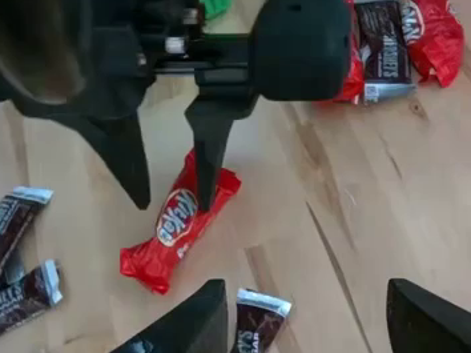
Q1. Claim one: the dark candy bar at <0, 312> sits left of the red-wrapped candy at <151, 260>. Claim two: the dark candy bar sits right of the red-wrapped candy at <151, 260>. Which claim is false, the second claim or the first claim?
(A) the first claim (B) the second claim
A1. (B) the second claim

Q2. Sweeping the dark candy bar closer to the red-wrapped candy at <151, 260>: fingers go on which side of the dark candy bar, right or left, in the camera view?
(A) right (B) left
A2. (B) left

